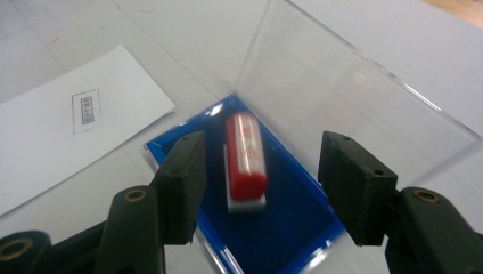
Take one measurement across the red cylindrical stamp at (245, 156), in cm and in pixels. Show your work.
Actual size ≈ 5.4 cm
Edges: (241, 113), (250, 199)
Size in pixels = √((250 − 241)² + (199 − 113)²) = 86 px
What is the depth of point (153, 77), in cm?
24.0
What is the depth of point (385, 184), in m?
0.070
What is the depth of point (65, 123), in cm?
20.9
